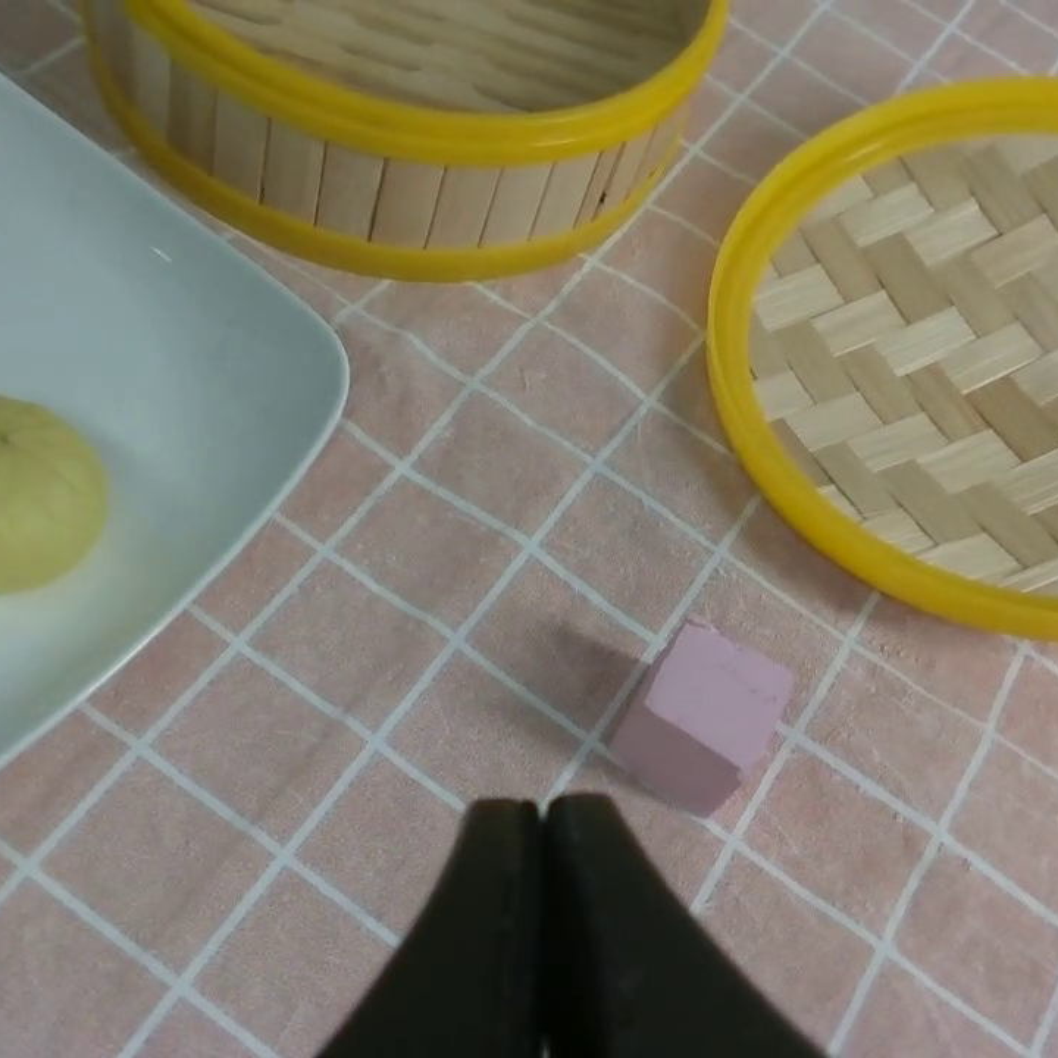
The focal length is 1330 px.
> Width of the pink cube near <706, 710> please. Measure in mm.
37 mm.
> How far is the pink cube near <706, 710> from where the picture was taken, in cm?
35.8 cm.
